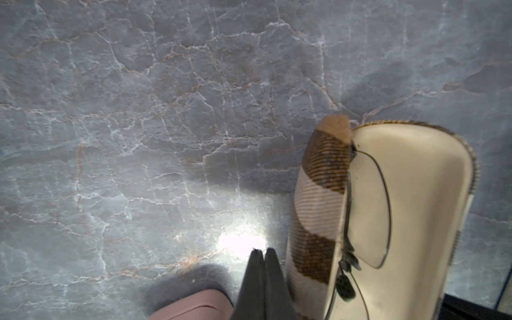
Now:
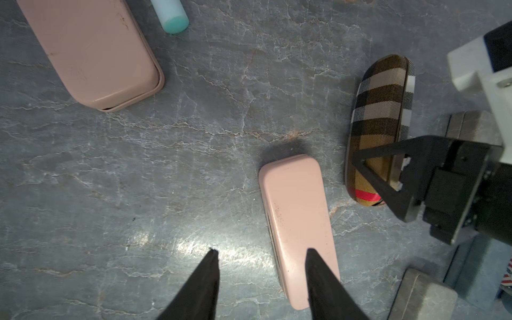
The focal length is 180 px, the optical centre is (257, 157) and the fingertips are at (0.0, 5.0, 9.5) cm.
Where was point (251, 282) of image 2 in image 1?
out of view
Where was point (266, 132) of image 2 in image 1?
[143, 267]
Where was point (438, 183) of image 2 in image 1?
out of view
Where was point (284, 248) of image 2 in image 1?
out of view
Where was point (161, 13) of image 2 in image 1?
out of view
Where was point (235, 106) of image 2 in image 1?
[81, 243]
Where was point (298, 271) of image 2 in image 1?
out of view
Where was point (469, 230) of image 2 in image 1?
out of view
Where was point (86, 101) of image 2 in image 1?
out of view
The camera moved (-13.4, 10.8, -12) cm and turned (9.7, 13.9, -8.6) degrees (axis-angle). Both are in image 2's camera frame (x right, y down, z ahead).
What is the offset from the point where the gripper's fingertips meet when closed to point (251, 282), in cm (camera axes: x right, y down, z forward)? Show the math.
In image 1: out of view, so can't triangulate
Depth by eye ≈ 22.1 cm
Right of the camera ≈ -0.8 cm
Down from the camera ≈ 14.4 cm
Offset = (right, down, depth) − fingertips = (-0.8, 14.4, 22.1) − (0.0, 5.0, 9.5) = (-0.8, 9.4, 12.6) cm
Is that point where the fingertips would close? no
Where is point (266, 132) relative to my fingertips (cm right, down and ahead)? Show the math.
In image 1: (143, 267)
Lens distortion: small
Without the rotation = (143, 267) rotated by (-9.7, -13.9, 8.6) degrees = (17, 321)
Shift in x = 17 − 266 = -249 px
Pixels from centre = 17 − 257 = -240 px
Depth = (focal length × move right − pixels from centre × move ahead) / shift = (180 × (-13.4) − (-240) × (-12)) / (-249) = (-2412 − 2880) / (-249) = -5292 / (-249) = 21.3 cm
Right of the camera ≈ 1.0 cm
Down from the camera ≈ -2.8 cm
Offset = (right, down, depth) − fingertips = (1.0, -2.8, 21.3) − (0.0, 5.0, 9.5) = (1.0, -7.8, 11.8) cm
Is that point where the fingertips would close? no
